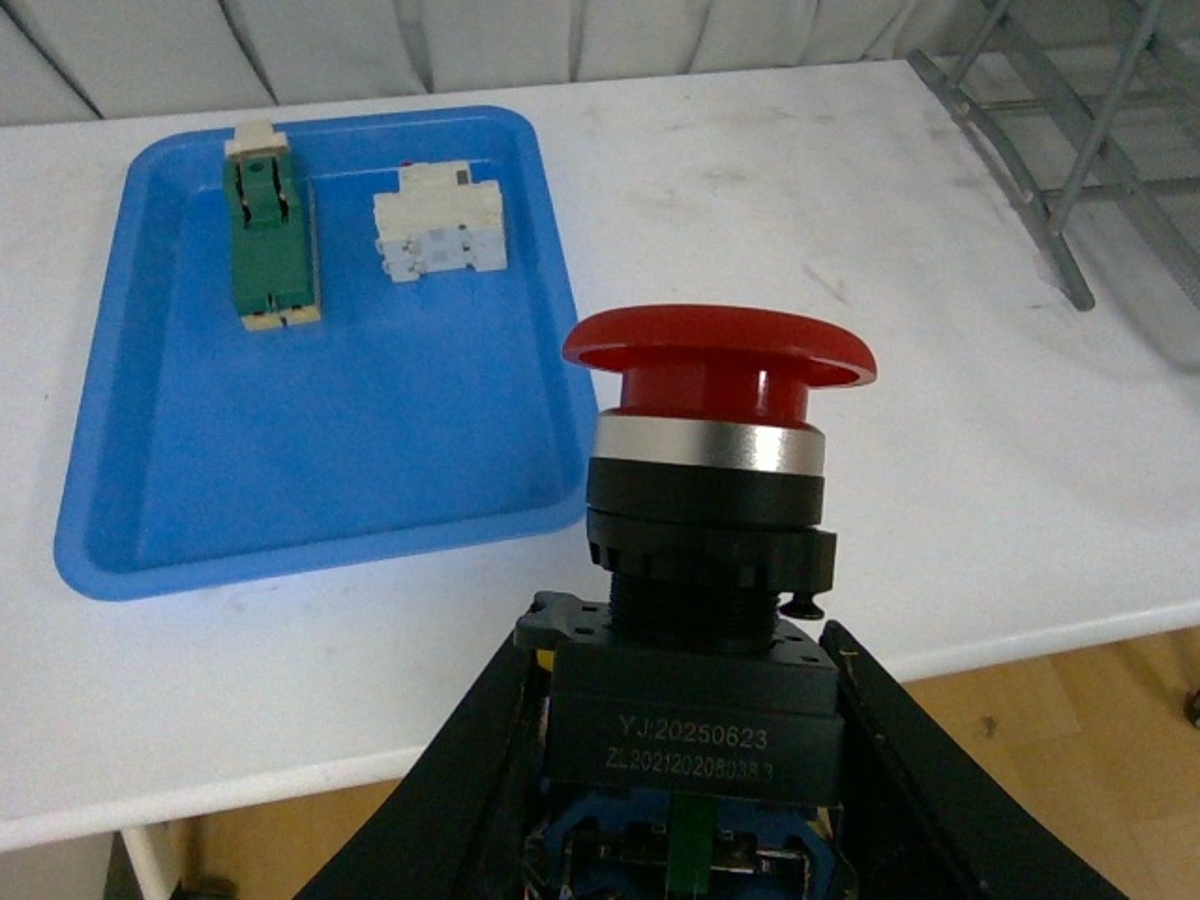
So the gripper opens to 50 millimetres. Is the white component @ column 443, row 224 too wide for it? Yes or no?
yes
In the camera image, is the blue tray @ column 415, row 422 up or down from the white component @ column 443, row 224?
down
